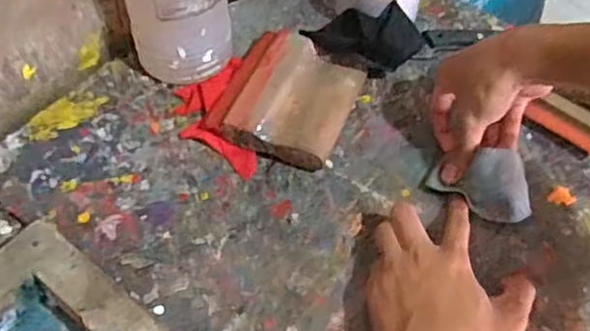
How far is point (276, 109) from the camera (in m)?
0.544
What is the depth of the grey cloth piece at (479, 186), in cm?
52.4
